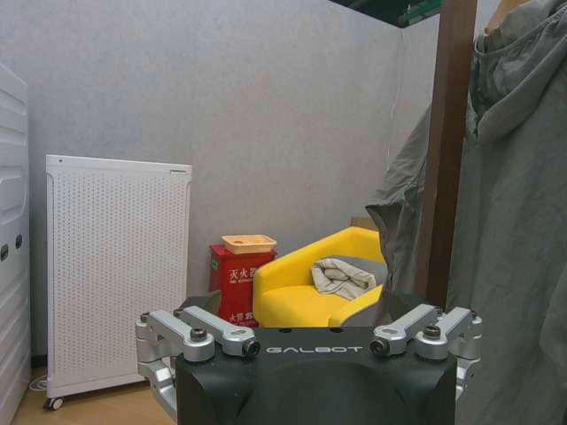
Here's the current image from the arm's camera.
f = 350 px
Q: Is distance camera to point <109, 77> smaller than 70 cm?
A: no
